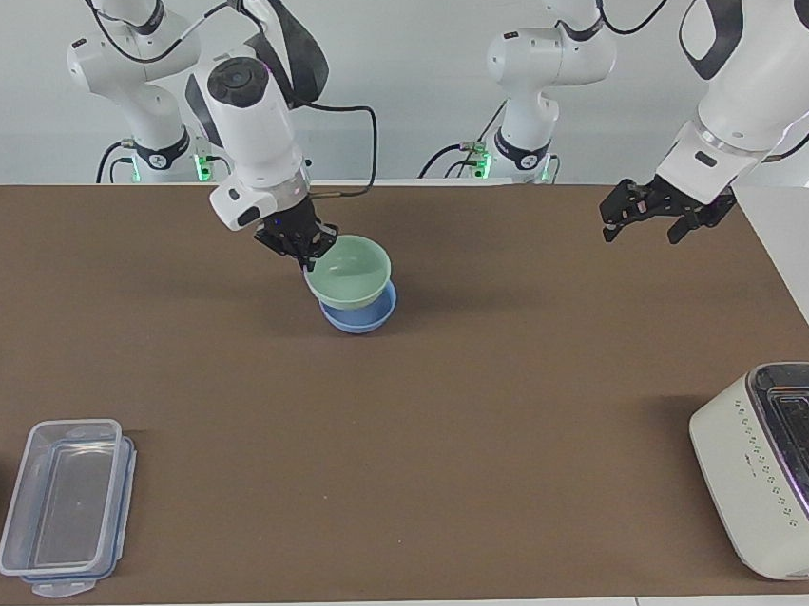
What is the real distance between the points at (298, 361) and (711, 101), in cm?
68.2
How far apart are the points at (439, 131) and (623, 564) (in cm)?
144.6
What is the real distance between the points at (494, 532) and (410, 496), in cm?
12.9
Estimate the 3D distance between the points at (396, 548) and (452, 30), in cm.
138.3
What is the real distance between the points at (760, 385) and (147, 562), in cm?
87.2
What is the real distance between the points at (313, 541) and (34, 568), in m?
0.382
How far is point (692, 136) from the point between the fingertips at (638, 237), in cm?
20.6
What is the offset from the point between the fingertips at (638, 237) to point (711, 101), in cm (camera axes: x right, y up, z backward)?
-2.5, 12.0, 19.7
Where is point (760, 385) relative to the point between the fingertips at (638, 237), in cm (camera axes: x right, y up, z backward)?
16.4, -20.0, 0.2
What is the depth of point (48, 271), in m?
1.099
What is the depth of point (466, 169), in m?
1.447
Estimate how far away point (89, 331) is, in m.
1.022
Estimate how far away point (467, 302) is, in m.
1.078
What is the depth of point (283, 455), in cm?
90.1
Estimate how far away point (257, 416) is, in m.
0.941
